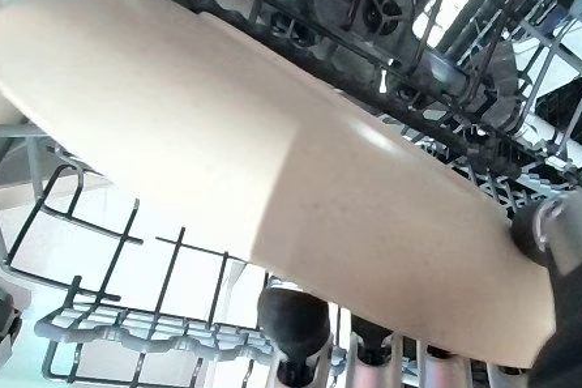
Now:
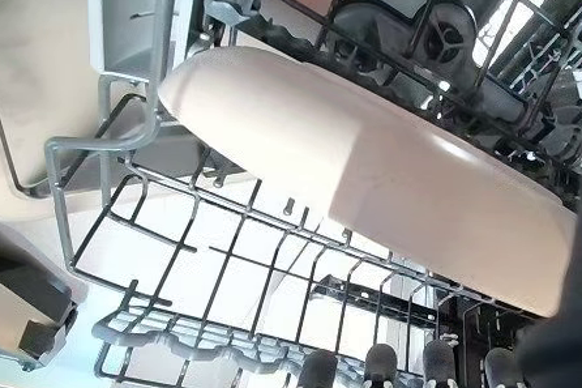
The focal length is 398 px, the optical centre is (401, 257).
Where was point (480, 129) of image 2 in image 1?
[425, 103]
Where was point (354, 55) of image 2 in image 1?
[292, 29]
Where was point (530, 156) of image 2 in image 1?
[476, 130]
